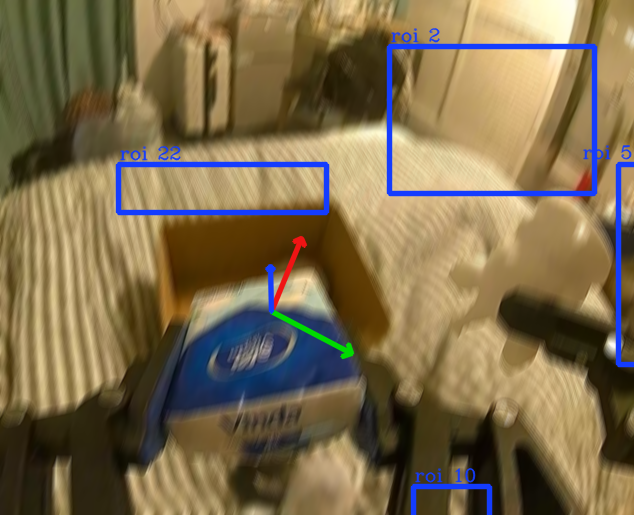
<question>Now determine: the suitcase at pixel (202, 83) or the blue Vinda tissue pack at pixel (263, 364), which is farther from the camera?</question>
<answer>suitcase</answer>
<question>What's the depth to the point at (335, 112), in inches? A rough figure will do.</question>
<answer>59</answer>
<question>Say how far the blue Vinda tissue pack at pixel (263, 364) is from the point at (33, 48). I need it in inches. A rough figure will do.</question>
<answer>89</answer>
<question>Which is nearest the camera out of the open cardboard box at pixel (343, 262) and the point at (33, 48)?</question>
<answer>open cardboard box at pixel (343, 262)</answer>
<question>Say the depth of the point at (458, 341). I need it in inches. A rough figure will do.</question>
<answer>15</answer>
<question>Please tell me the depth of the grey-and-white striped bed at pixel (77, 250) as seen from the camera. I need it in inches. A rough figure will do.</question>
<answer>13</answer>
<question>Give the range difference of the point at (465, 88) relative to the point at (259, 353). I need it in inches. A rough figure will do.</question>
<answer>86</answer>
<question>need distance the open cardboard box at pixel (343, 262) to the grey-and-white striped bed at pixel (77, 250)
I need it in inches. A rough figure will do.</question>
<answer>13</answer>
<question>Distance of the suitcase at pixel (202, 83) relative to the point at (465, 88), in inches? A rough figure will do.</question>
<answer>78</answer>
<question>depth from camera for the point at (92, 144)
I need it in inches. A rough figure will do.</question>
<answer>56</answer>
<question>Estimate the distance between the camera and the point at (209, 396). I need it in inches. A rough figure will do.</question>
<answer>3</answer>
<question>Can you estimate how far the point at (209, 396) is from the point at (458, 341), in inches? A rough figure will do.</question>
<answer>15</answer>
